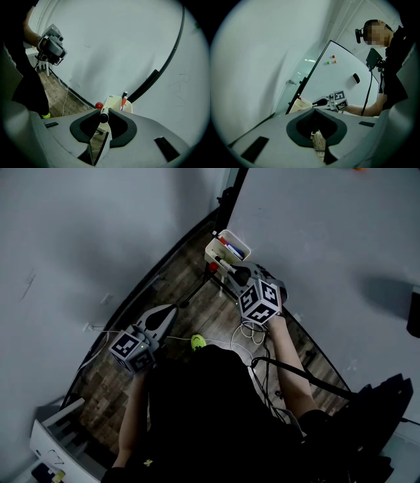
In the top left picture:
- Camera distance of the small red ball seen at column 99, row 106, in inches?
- Depth: 6.8 in.
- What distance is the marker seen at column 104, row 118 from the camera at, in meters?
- 0.095 m.
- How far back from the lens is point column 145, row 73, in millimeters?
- Roughly 486 mm.
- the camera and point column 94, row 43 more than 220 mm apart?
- Yes
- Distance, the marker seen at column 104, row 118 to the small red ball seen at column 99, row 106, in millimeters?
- 79 mm
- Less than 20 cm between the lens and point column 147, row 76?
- No
